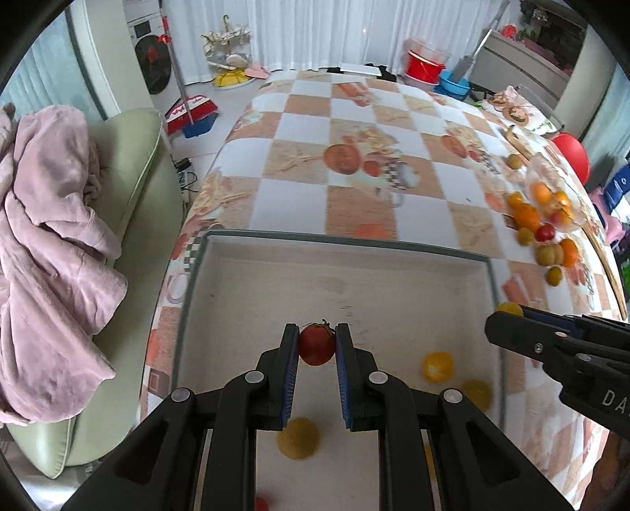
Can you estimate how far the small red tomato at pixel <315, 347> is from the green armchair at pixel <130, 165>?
23.6 in

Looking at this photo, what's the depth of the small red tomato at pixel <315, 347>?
4.5 in

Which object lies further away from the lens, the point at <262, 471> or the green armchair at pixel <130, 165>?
The green armchair at pixel <130, 165>

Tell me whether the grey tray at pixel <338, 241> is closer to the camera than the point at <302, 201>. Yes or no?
Yes

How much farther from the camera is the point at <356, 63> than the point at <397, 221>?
51.7 in

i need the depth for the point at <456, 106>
13.5 in

